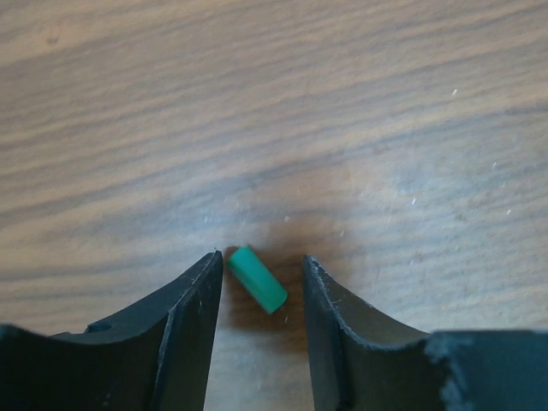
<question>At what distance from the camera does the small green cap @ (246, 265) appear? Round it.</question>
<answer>15 centimeters</answer>
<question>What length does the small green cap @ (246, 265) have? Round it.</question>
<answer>3 centimeters</answer>
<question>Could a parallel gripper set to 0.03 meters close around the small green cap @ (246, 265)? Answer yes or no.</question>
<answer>yes</answer>
